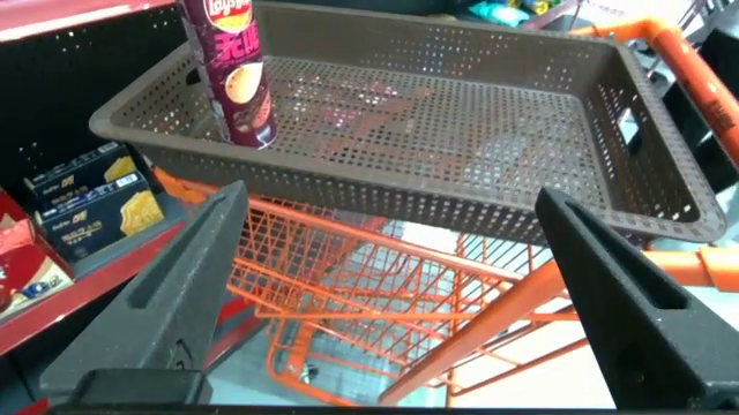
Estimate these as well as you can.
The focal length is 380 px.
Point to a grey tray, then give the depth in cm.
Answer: (485, 213), 32.1 centimetres
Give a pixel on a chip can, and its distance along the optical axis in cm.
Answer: (231, 69), 36.1 centimetres
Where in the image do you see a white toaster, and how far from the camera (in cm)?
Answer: I can't see the white toaster here.
